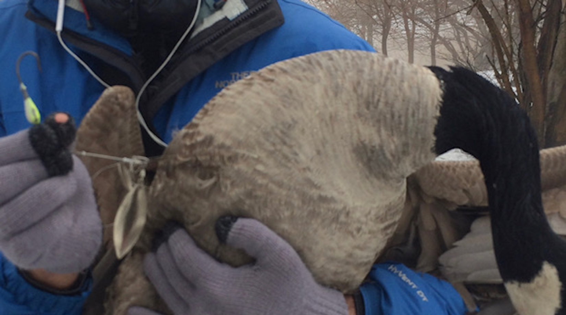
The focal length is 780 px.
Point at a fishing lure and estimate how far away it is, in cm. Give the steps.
Location: (24, 89)
Edge pixels: (24, 51), (32, 123)
Size in pixels = √((32 - 24)² + (123 - 51)²) = 72 px
Physical size ≈ 6.0 cm
Depth = focal length · physical size / size in pixels = 780 · 6.0 / 72 = 65.0 cm
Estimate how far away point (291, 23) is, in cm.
100.3
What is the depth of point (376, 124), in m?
0.772
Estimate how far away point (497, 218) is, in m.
0.843
